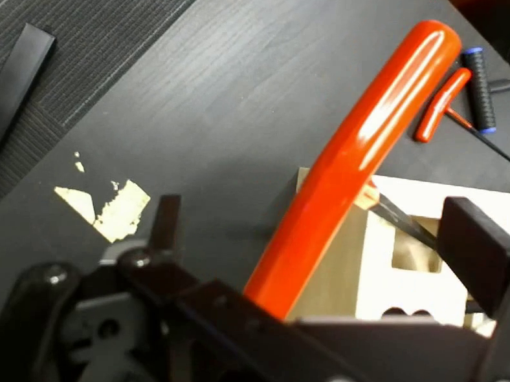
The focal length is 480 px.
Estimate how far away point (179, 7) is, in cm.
115.2
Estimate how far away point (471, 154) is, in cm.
44.2
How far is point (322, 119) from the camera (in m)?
0.419
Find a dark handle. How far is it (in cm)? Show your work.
Location: (474, 54)
Endpoints: (471, 48), (487, 134)
Apparent span = √((487 - 471)² + (134 - 48)²) = 87 px
Actual span ≈ 7.9 cm
Depth = focal length · actual span / apparent span = 480 · 7.9 / 87 = 43.6 cm
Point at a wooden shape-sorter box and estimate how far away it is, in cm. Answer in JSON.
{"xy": [382, 276], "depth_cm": 28.8}
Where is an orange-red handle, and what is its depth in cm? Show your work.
Location: (439, 105)
Endpoints: (419, 141), (467, 69)
Apparent span = √((467 - 419)² + (141 - 69)²) = 87 px
Actual span ≈ 7.8 cm
Depth = focal length · actual span / apparent span = 480 · 7.8 / 87 = 43.0 cm
